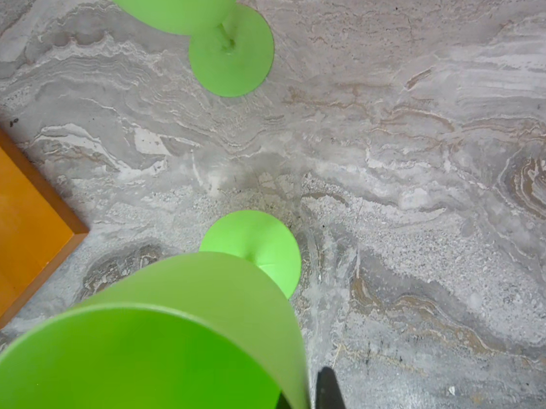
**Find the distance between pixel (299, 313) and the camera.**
Around 27.9 cm

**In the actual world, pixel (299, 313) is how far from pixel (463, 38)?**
Around 25.6 cm

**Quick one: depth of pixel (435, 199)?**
Around 26.0 cm

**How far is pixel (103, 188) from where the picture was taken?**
Around 30.9 cm

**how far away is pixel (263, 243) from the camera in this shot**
Around 24.5 cm

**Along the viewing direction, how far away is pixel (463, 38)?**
Around 25.6 cm

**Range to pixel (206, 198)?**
Around 29.3 cm

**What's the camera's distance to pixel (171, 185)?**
Around 29.8 cm

